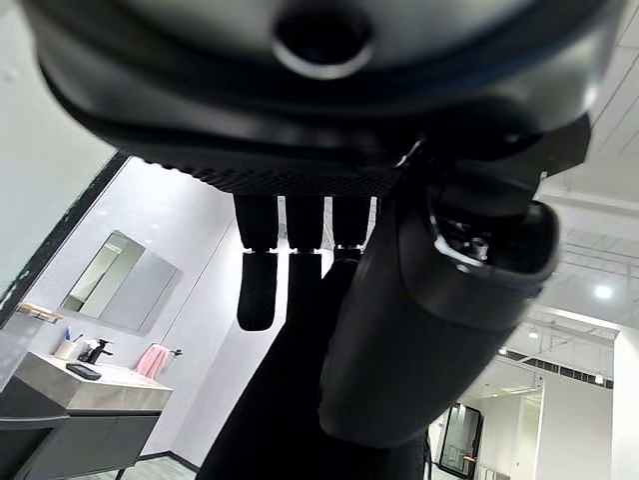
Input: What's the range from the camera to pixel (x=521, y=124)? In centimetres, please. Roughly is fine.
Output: 5 centimetres
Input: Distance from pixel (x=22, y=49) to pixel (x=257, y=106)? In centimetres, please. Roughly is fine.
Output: 22 centimetres
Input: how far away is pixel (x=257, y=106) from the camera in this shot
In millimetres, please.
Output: 54 millimetres
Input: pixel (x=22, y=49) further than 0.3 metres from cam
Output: no
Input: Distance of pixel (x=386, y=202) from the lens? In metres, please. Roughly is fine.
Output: 0.07 metres
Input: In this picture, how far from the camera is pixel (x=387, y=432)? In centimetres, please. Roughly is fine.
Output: 8 centimetres
